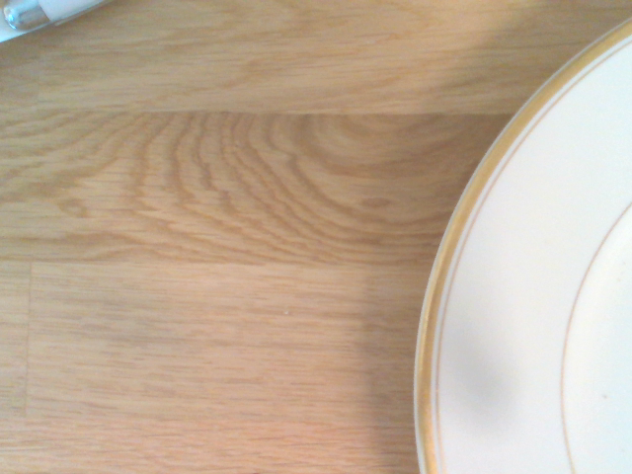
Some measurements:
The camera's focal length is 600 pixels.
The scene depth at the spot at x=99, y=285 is 198 millimetres.
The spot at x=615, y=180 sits 180 millimetres from the camera.
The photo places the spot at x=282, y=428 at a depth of 194 millimetres.
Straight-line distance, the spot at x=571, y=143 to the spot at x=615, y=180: 18 millimetres.
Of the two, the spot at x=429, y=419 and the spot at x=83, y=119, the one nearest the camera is the spot at x=429, y=419.
